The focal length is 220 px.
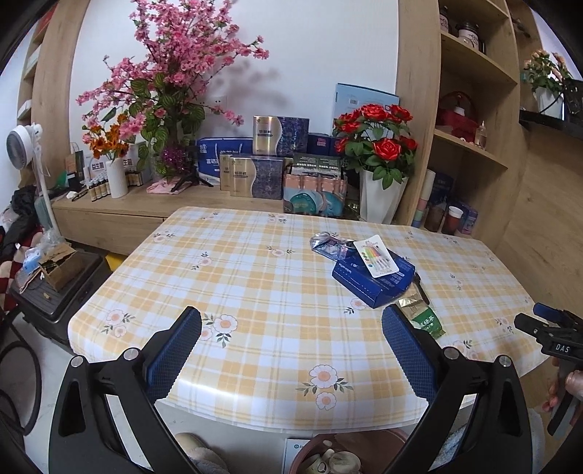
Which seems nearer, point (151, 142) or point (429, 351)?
point (429, 351)

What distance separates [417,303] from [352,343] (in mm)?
156

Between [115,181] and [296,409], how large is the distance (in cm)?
116.3

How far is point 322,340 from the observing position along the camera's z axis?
0.323 m

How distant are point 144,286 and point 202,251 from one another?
162mm

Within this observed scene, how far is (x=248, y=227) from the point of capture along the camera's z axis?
61.6 centimetres

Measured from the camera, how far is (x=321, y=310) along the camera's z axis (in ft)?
1.241

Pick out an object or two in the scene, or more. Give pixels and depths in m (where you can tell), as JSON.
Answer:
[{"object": "carton", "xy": [372, 282], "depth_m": 0.383}, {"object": "low wooden shelf", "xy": [139, 208], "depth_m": 0.776}, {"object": "fan", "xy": [26, 146]}]

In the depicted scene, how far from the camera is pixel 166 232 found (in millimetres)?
561

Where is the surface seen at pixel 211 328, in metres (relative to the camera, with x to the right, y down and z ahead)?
(-0.124, 0.136, 0.322)

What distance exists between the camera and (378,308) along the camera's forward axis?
0.386 meters

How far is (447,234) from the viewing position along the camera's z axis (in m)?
0.746

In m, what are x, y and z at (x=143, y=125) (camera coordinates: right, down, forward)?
(-0.658, -0.523, 0.748)

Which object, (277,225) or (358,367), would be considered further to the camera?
(277,225)

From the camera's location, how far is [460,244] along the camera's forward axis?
0.647 metres

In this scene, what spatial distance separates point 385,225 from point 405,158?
232 millimetres

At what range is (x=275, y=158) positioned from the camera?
0.810 m

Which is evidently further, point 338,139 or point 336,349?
point 338,139
